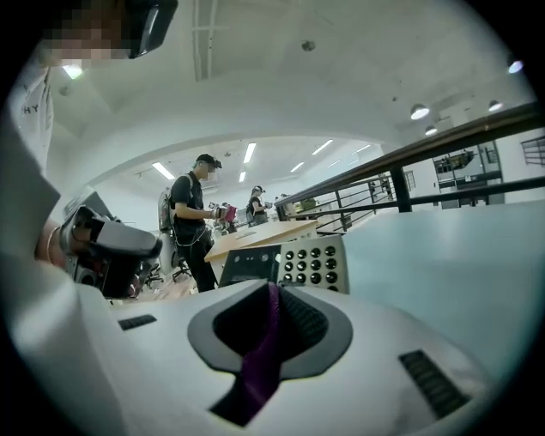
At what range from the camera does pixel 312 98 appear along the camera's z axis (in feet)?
6.319

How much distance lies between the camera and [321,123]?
208.3 cm

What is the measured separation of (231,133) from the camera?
1.579 meters

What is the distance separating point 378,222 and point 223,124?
81.35 inches

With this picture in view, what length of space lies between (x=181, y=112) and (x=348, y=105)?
11.120 feet

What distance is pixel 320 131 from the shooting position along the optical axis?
2.130m

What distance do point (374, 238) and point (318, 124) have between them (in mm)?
2616

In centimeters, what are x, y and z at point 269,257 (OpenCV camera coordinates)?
(-0.3, 4.3, 13.7)

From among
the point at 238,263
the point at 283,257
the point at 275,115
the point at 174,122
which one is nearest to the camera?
the point at 283,257

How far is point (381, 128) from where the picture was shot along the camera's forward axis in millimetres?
2720

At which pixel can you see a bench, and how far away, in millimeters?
(265, 236), 884 millimeters

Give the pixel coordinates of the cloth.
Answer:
(263, 351)

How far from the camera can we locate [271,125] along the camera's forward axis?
1773 mm

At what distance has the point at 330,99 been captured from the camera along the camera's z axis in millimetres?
2014

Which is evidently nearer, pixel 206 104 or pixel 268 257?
pixel 268 257

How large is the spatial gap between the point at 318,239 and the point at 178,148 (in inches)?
83.15

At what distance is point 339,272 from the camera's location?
0.303 ft

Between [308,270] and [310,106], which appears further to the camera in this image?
[310,106]

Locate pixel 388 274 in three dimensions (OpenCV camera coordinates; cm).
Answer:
(18.6, 9.2, 15.8)
